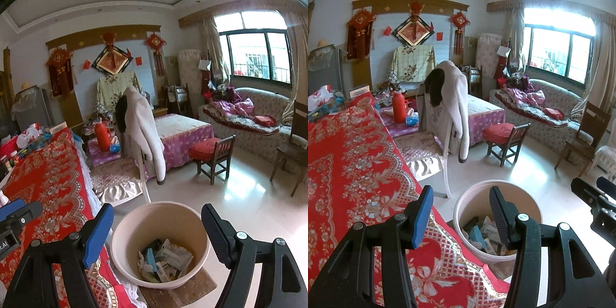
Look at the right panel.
Operator: In the actual world, the purple-covered low table at <484, 114> is how far from the sofa at <558, 96>? Reply in plain English.
Robot: About 167.6 centimetres.
Operator: Which is at less depth: the small red-cushioned chair at <506, 139> or the spot at pixel <546, 237>? Reply in plain English.
Robot: The nearer one is the spot at pixel <546, 237>.
Operator: Length of the straight line joining the pale pink bin at <463, 204> and the small red-cushioned chair at <506, 139>? Reply in plain English.
Robot: About 110.6 centimetres.
Operator: How far is the sofa at <558, 96> from me, looking through this camera? Reply in plain English.
Robot: About 210.3 centimetres.
Operator: What's the distance to the red-clothed table at <344, 153> from the camera position? Reply in plain English.
Robot: 46.0 centimetres, roughly.
Operator: Please tell me the depth of the purple-covered low table at <484, 114> as seen from the camera. Reply in plain English.
Robot: Looks like 170.0 centimetres.
